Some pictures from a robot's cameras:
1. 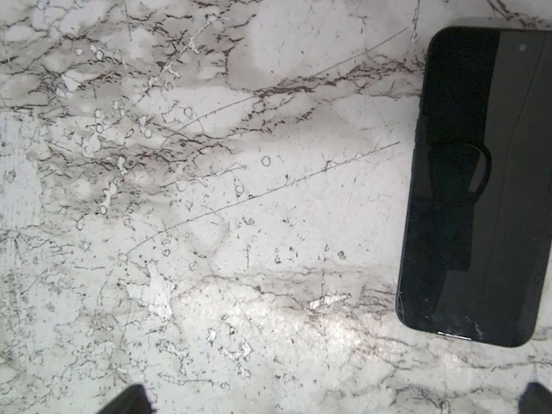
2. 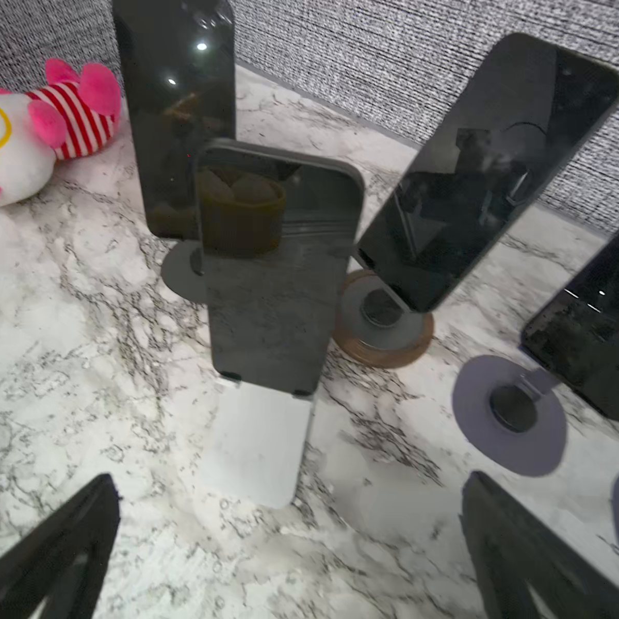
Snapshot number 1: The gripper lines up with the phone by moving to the right.
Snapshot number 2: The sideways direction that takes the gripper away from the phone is left.
